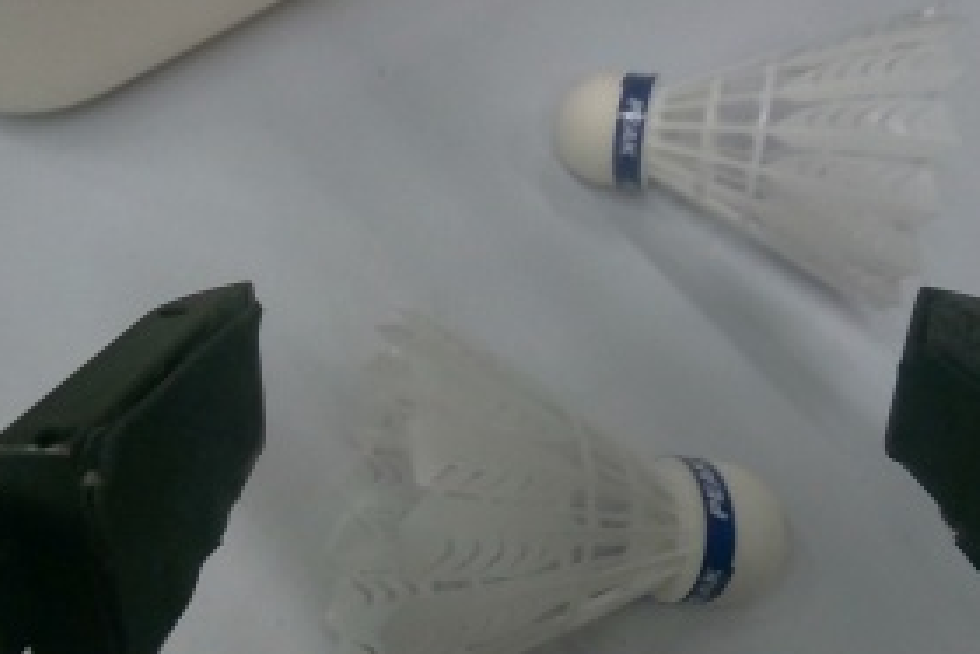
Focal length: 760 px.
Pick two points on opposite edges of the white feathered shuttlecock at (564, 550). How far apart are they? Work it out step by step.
Physical span ≈ 7.9 cm
Opposite edges: (356, 503), (759, 594)
Span in pixels = √((759 - 356)² + (594 - 503)²) = 413 px
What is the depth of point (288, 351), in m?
0.166
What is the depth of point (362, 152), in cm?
18.7
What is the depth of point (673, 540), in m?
0.128
